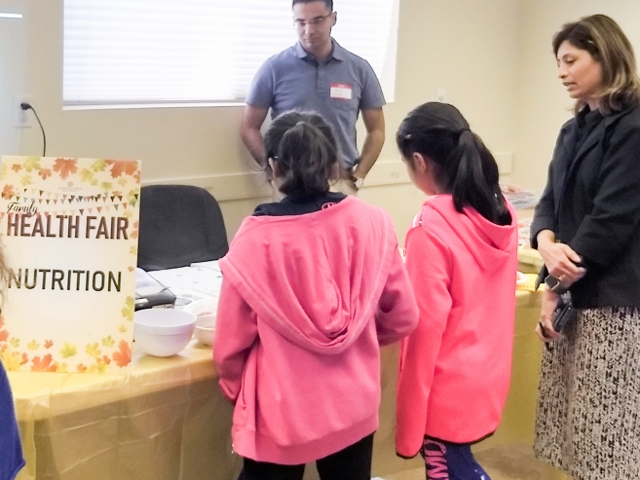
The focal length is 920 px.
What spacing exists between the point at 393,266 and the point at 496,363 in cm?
47

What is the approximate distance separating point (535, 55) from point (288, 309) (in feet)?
11.8

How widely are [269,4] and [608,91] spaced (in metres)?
2.04

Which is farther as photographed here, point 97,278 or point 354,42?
point 354,42

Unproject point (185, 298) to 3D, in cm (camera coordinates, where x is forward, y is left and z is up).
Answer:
(232, 34, -15)

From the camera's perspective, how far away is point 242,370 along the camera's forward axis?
1918 mm

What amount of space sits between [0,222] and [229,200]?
2134 mm

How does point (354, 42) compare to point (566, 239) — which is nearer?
point (566, 239)

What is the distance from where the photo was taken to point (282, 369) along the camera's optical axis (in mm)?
1852

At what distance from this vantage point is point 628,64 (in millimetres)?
2305

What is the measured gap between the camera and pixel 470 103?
16.0ft

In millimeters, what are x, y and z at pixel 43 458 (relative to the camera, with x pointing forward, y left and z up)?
(1795, 538, -423)

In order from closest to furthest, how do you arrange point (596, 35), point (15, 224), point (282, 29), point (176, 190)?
point (15, 224) → point (596, 35) → point (176, 190) → point (282, 29)

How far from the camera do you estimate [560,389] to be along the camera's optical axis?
2.57 m

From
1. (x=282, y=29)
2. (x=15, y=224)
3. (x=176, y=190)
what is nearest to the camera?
(x=15, y=224)

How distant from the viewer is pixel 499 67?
16.4ft

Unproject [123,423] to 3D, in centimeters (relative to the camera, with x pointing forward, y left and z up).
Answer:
(189, 40, -37)

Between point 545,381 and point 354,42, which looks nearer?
point 545,381

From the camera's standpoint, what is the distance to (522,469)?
3.25 m

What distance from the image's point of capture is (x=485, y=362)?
7.41 feet

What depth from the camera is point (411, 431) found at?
2.22 meters

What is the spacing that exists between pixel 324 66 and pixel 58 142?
1.15 m

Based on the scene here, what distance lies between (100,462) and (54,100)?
1.81 m
